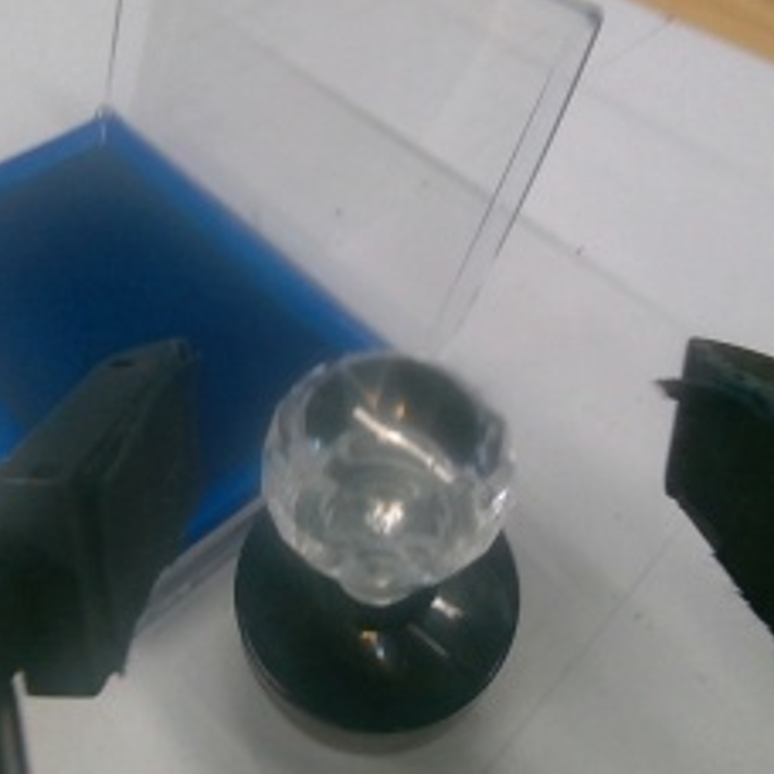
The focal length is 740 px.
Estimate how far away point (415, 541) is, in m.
0.093
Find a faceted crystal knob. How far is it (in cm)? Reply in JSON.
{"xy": [385, 456], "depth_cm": 9.6}
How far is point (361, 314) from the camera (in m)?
0.203
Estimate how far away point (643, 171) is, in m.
0.245
